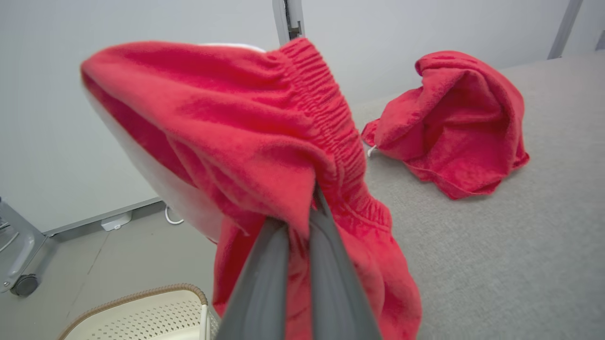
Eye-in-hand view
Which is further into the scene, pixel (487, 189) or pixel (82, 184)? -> pixel (82, 184)
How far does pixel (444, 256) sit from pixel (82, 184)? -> 37.7 inches
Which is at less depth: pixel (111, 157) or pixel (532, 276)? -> pixel (532, 276)
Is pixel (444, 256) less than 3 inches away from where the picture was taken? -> no
